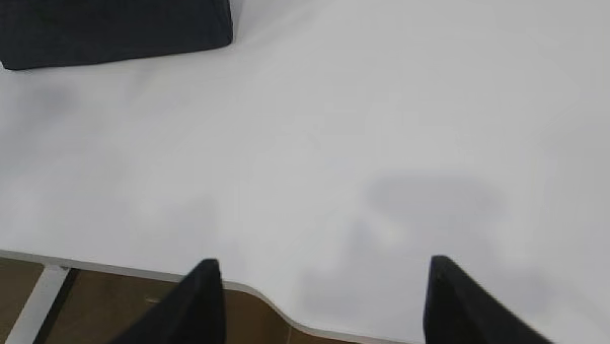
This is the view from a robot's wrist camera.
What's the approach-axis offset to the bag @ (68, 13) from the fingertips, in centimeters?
about 38.6 centimeters
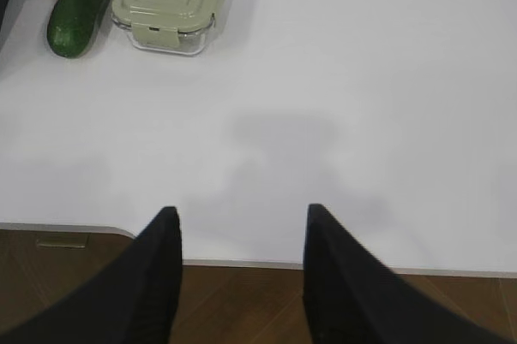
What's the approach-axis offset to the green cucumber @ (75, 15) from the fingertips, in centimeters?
about 35.0 centimeters
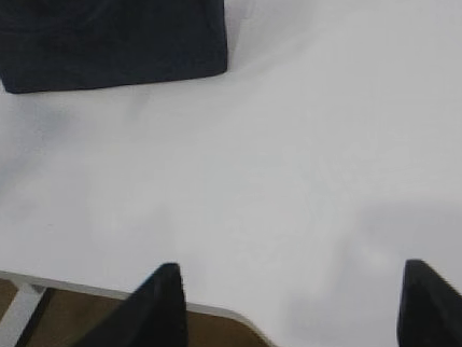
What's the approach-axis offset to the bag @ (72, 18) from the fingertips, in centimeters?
about 40.2 centimeters
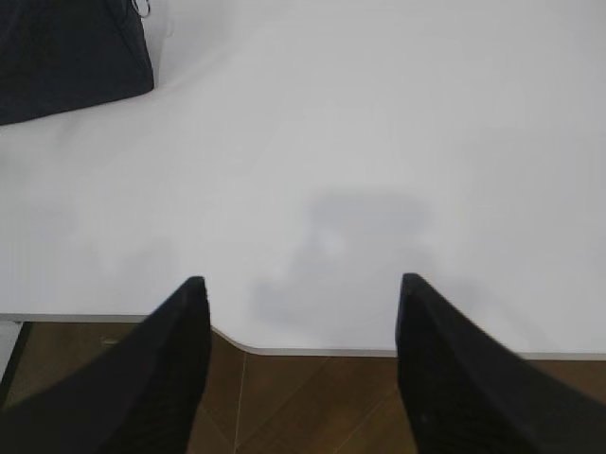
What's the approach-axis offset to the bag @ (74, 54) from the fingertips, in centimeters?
about 36.9 centimeters
